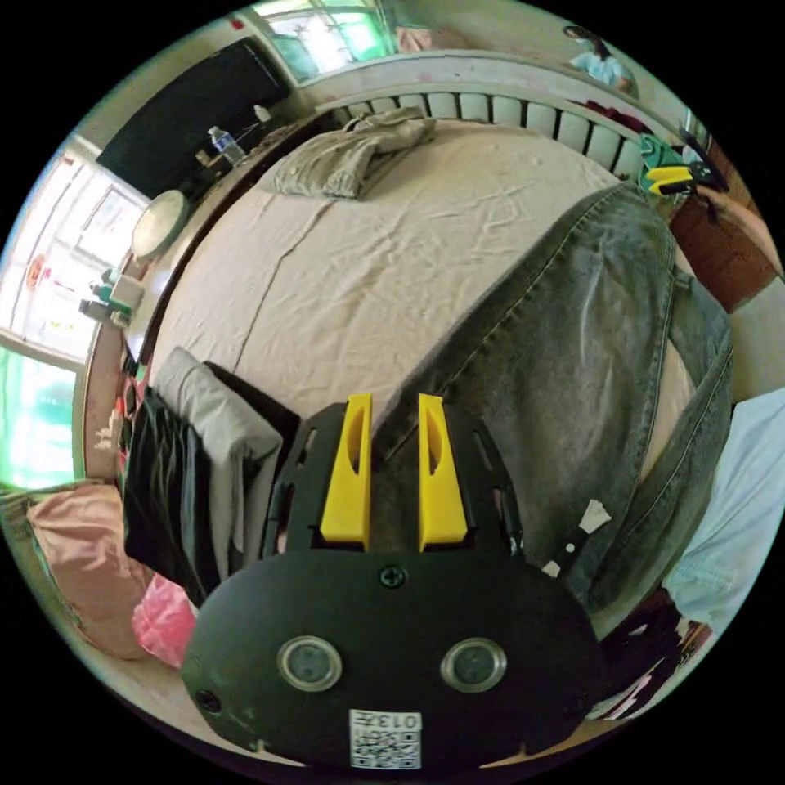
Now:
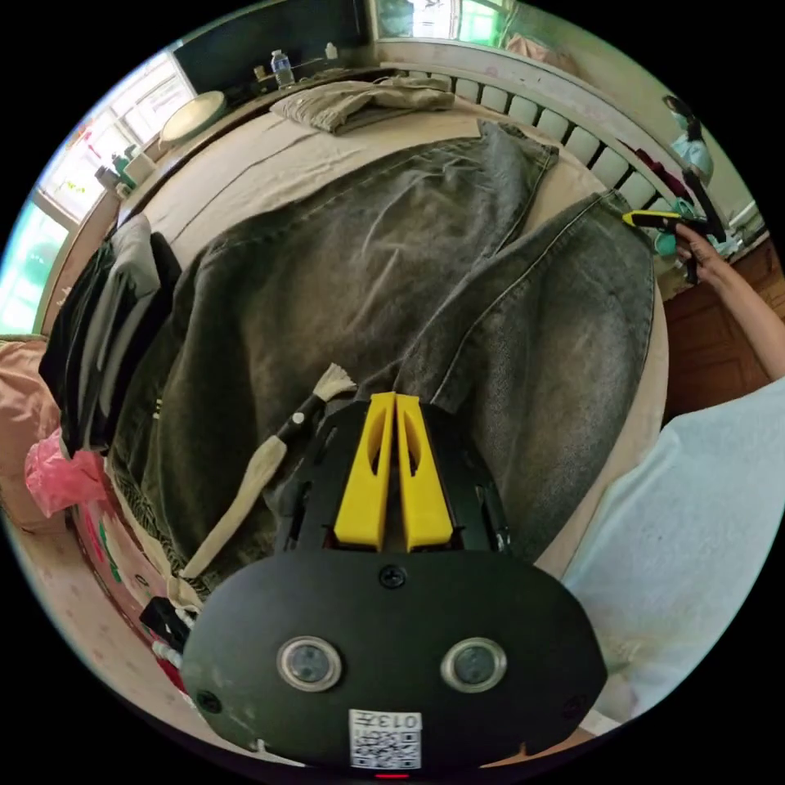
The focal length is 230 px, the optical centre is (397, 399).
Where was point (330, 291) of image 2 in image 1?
[505, 384]
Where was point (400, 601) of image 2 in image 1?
on the gripper
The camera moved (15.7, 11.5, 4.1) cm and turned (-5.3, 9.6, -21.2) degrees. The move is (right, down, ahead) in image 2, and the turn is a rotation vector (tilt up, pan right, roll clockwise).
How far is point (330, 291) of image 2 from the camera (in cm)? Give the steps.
Same point in image 1: (505, 384)
Lens distortion: too large to triangulate
Depth ≈ 22.6 cm
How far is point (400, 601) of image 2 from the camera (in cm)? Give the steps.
Same point in image 1: it moves with the camera, so can't triangulate
Depth ≈ 4.1 cm
